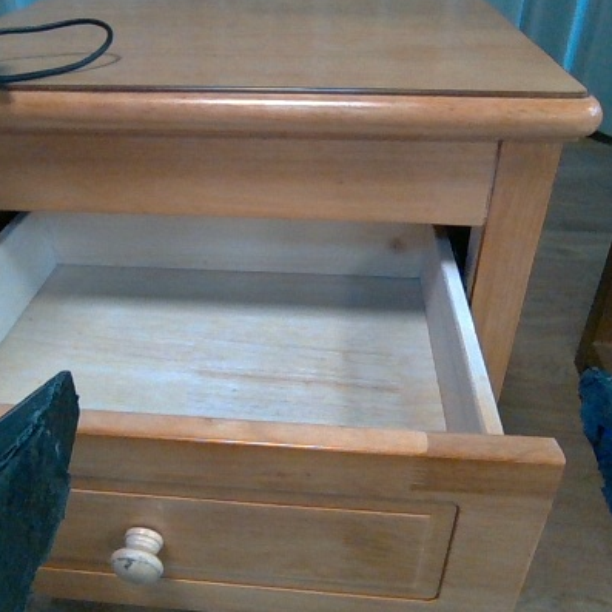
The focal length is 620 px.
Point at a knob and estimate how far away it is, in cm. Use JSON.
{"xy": [136, 564], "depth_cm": 27.8}
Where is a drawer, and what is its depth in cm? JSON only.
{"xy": [239, 449], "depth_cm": 25.8}
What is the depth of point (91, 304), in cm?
50.8
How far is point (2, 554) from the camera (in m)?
0.079
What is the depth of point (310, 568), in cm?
29.7
